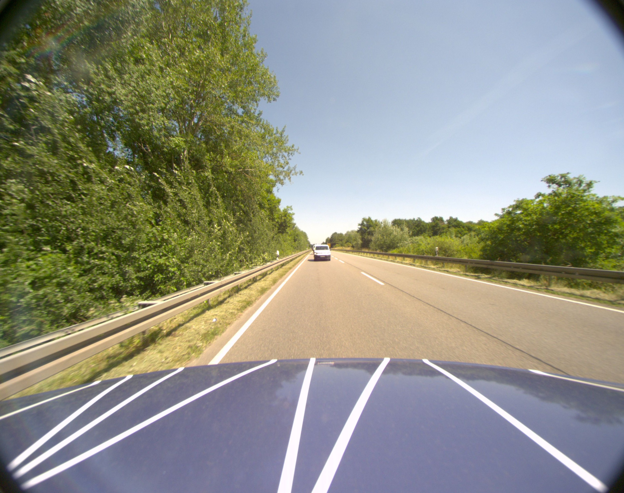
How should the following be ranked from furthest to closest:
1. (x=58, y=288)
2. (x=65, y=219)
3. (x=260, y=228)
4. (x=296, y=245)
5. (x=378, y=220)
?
(x=296, y=245)
(x=378, y=220)
(x=260, y=228)
(x=65, y=219)
(x=58, y=288)

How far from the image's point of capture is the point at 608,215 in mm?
7771

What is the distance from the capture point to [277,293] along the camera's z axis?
796 centimetres

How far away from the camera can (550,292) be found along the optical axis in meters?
7.00

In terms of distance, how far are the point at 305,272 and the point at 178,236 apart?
795 cm

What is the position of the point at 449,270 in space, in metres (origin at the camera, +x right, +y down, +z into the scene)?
(7.97, 1.27, 12.82)

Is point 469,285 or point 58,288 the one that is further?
point 469,285

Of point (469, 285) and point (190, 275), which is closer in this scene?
point (190, 275)

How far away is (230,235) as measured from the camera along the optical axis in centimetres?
931

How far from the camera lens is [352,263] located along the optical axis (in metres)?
20.7

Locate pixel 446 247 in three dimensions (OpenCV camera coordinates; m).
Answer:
(11.12, -0.14, 18.30)

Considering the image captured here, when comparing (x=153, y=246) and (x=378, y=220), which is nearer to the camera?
(x=153, y=246)

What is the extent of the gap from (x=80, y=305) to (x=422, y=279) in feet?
37.0

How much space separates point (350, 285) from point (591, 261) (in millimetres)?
9226

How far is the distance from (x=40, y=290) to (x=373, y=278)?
10.7 meters

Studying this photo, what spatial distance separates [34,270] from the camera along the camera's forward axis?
4.61 m

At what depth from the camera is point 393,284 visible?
9119 millimetres

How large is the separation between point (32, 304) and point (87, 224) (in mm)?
2710

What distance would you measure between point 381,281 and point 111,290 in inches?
366

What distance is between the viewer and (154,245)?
705 cm

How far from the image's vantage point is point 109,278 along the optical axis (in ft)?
17.2

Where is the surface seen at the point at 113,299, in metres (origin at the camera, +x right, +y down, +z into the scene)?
(-5.20, 1.30, 5.70)

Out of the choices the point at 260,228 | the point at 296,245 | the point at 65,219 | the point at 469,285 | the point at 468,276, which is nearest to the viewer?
the point at 65,219
